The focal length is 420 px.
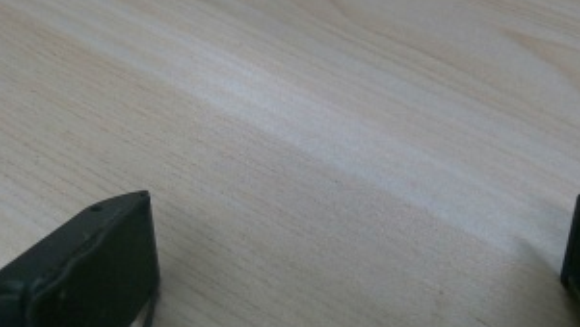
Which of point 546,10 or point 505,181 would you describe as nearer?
point 505,181

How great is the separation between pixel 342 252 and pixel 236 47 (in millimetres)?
73

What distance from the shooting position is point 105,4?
14.7 cm

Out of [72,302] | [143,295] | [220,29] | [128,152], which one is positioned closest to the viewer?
[72,302]

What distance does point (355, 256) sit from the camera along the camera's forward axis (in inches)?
3.91

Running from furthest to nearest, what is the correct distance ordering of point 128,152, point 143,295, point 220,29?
point 220,29 → point 128,152 → point 143,295

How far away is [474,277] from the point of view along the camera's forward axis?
0.095 metres

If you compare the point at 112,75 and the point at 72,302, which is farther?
the point at 112,75

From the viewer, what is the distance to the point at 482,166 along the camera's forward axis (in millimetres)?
109

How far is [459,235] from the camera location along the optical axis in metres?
0.100

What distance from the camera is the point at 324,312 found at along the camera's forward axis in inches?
3.68

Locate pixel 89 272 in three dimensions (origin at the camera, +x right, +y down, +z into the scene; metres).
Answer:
(-0.031, 0.017, 0.066)

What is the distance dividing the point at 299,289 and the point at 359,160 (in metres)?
0.038

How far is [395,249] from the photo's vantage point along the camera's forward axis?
9.9cm

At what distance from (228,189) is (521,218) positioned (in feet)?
0.246

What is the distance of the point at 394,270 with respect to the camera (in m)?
0.097

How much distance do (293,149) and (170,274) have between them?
1.75 inches

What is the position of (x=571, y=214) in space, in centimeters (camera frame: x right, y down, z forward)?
(7.1, 1.3, 10.0)

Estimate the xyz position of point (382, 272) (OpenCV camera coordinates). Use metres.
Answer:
(0.022, 0.026, 0.097)

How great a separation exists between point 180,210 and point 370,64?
70 mm

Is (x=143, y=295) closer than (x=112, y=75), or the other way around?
(x=143, y=295)

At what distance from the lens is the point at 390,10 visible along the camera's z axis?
0.454ft

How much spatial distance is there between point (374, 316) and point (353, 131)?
0.050 meters
